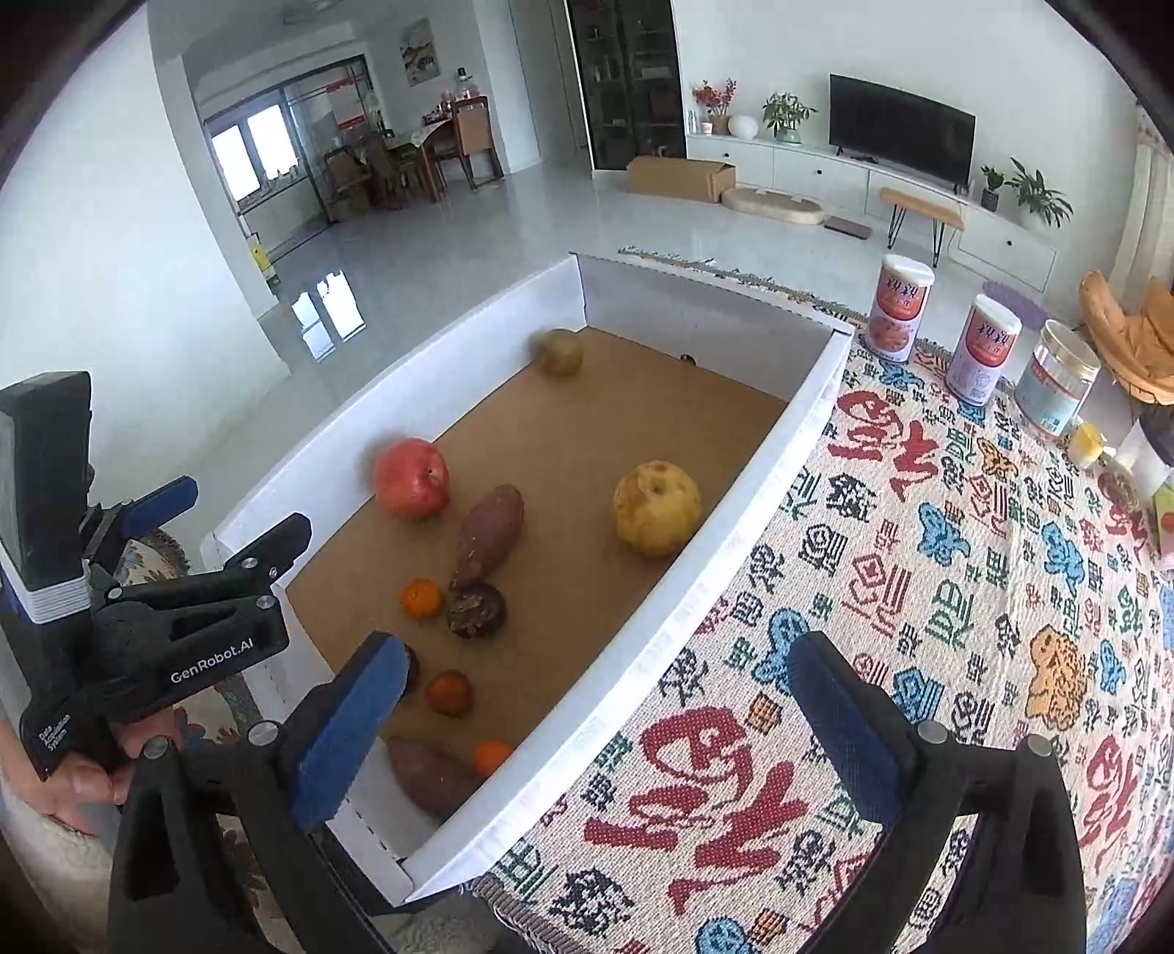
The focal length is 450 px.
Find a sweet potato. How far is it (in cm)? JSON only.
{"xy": [491, 528], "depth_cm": 32.1}
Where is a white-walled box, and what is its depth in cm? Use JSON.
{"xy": [739, 336], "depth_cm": 38.9}
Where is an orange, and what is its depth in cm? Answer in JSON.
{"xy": [491, 753], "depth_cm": 22.3}
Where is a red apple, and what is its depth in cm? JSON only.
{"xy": [409, 472], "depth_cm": 33.1}
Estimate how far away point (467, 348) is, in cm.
40.3
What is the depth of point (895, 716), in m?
0.068
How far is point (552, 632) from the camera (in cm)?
30.1
